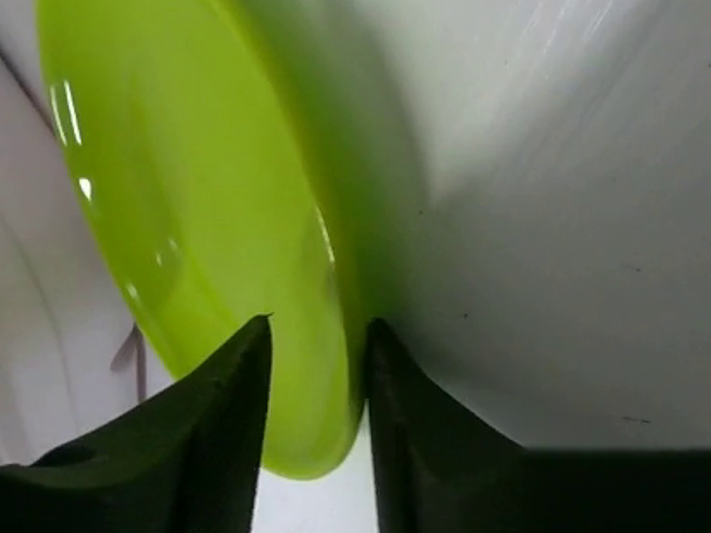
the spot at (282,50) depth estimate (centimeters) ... 13.2
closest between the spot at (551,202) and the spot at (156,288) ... spot at (551,202)
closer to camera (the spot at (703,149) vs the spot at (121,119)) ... spot at (703,149)
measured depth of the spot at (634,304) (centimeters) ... 9.5
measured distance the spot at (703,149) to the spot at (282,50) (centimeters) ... 8.2
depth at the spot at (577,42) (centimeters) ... 8.5
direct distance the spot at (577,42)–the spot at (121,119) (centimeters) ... 15.1
